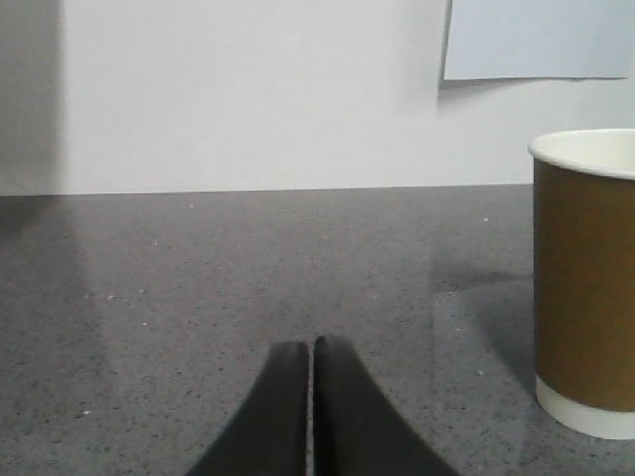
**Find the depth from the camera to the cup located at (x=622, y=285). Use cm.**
28.0 centimeters

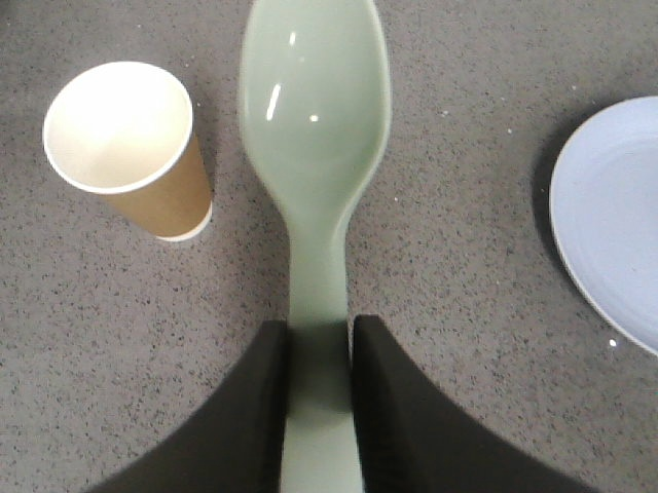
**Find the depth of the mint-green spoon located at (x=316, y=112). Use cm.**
15.9 centimeters

